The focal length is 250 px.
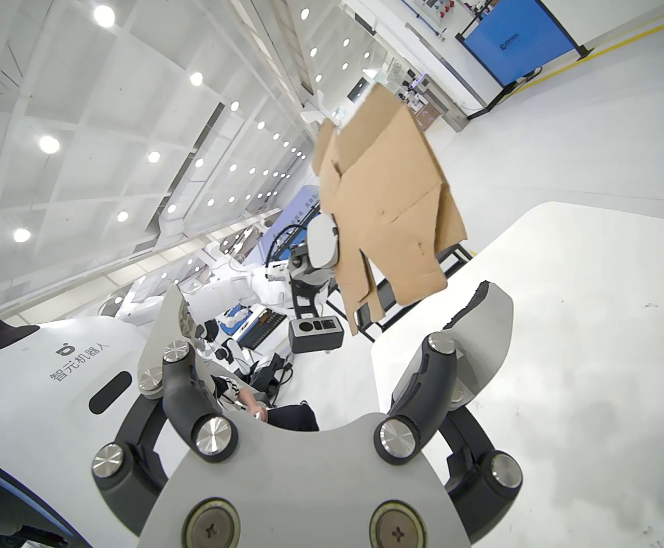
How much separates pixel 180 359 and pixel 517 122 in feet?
12.543

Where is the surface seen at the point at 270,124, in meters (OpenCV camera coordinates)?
(-1.096, -3.270, 5.661)

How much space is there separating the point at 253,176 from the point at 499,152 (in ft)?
17.081

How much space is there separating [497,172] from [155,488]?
307.3 cm

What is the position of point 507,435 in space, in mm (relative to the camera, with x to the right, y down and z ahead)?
(269, 238, 322)

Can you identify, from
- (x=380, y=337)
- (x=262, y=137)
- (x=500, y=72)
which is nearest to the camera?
(x=380, y=337)

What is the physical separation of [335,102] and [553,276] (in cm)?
657.0

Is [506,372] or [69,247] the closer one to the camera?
[506,372]

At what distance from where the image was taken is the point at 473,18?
11.445ft

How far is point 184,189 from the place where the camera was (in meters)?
5.008

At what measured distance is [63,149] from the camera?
9.290 ft

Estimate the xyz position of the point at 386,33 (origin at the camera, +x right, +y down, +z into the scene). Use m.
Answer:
(1.210, -4.029, 4.013)

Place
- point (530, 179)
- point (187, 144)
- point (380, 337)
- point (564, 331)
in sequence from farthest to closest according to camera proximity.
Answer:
point (187, 144)
point (530, 179)
point (380, 337)
point (564, 331)

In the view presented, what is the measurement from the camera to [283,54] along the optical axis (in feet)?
15.043

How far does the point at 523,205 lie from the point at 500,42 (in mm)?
3128

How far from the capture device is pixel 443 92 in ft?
13.888

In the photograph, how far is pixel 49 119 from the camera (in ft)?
8.227

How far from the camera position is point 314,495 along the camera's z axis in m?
0.049

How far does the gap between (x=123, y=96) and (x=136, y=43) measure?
657mm

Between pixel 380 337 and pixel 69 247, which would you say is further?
pixel 69 247

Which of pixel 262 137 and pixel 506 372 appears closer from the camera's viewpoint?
pixel 506 372

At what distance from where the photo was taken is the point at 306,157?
598.2cm

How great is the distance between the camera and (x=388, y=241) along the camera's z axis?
184mm
